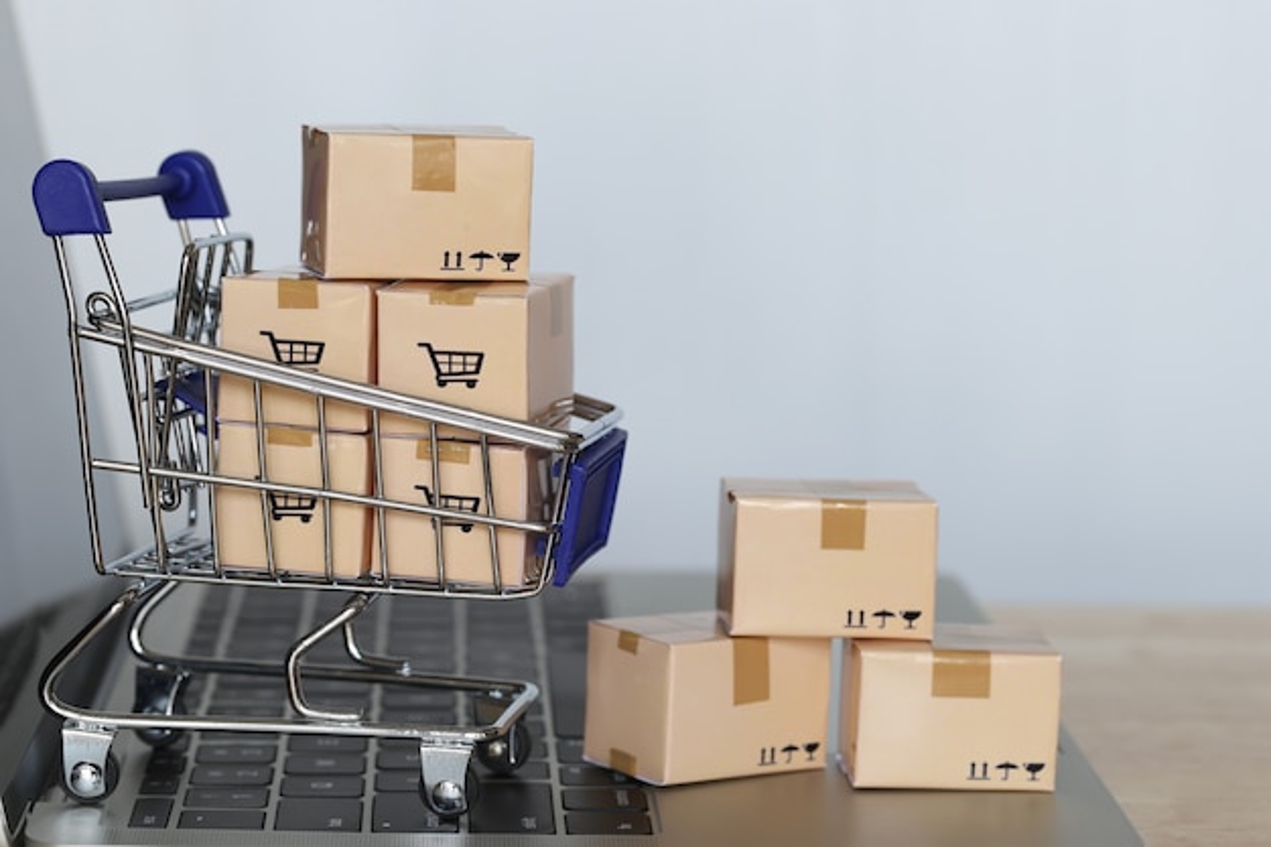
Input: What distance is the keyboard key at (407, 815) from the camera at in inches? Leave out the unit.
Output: 20.3
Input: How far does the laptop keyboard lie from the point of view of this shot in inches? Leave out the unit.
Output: 21.2
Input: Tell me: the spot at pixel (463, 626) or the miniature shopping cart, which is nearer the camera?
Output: miniature shopping cart
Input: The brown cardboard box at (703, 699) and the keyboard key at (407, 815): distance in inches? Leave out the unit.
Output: 2.4
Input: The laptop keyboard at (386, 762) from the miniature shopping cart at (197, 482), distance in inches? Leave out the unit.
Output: 2.5
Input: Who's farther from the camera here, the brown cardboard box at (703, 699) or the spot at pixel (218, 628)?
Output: spot at pixel (218, 628)
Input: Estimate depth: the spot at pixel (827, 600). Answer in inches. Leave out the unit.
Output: 21.4
